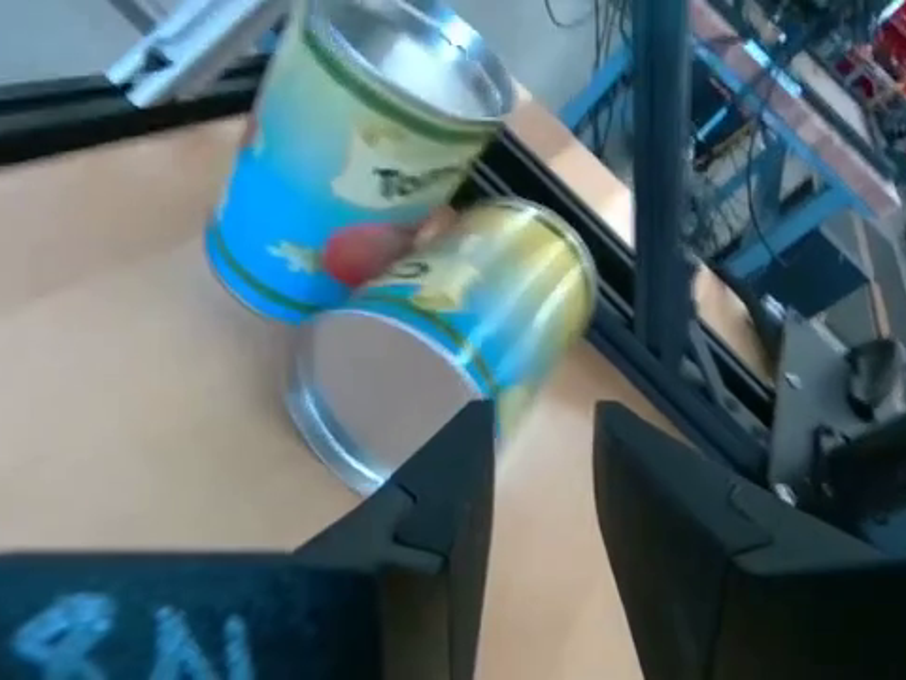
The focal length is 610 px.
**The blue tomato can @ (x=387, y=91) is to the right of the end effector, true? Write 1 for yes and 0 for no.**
0

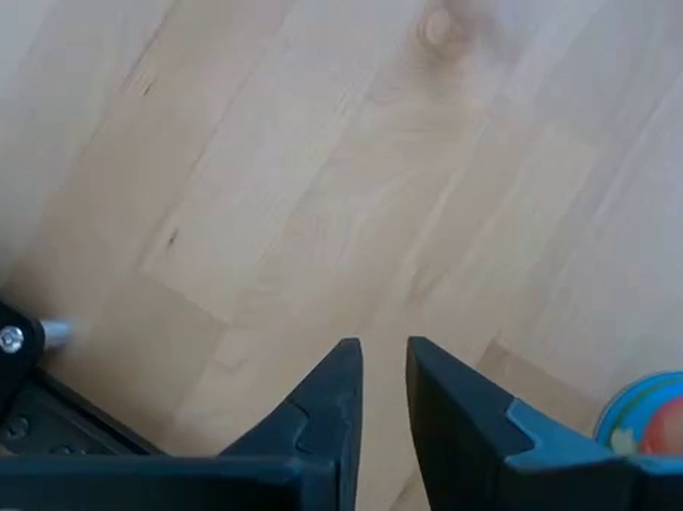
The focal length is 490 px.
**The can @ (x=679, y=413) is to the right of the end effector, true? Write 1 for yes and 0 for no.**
1

